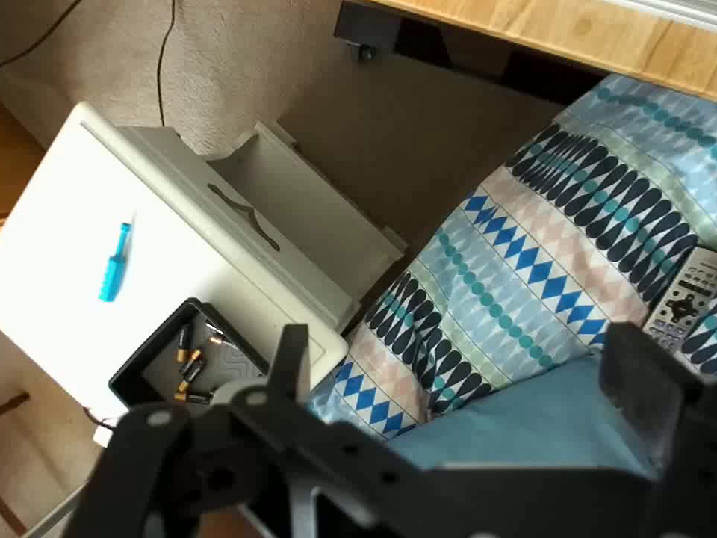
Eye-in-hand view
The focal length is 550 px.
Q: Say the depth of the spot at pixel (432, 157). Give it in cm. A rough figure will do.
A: I'd estimate 147 centimeters.
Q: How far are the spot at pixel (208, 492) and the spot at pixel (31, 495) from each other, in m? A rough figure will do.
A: Roughly 2.48 meters in a straight line.
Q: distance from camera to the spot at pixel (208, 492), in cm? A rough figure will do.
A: Its depth is about 11 centimeters.
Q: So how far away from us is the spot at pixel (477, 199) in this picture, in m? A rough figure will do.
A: Roughly 0.87 meters from the viewpoint.
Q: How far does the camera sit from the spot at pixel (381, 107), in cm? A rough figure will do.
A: Somewhere near 148 centimeters.
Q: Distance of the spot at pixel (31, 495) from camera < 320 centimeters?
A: Yes.
